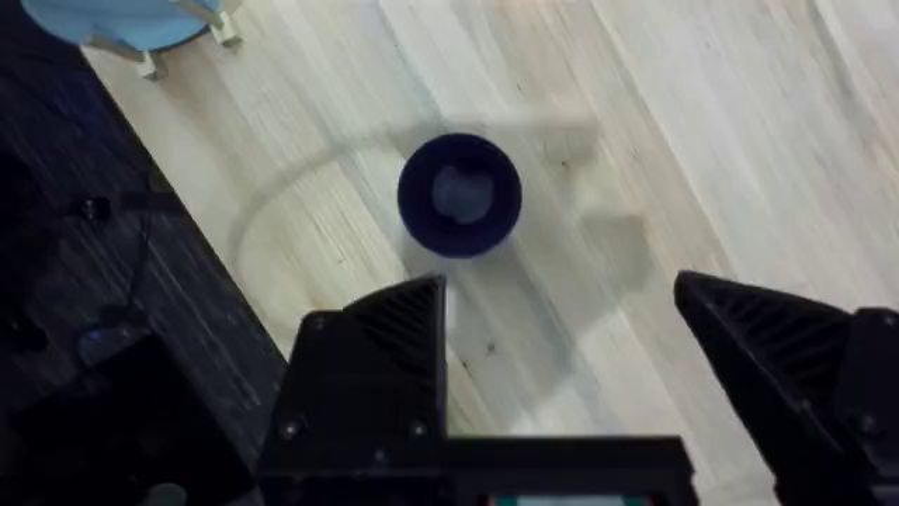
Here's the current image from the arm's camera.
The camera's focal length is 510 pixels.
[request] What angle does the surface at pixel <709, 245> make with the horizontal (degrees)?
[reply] 0°
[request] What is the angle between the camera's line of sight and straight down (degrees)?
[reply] 8°
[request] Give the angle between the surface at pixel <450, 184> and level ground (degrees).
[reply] 2°
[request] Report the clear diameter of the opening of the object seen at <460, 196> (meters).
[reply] 0.07 m
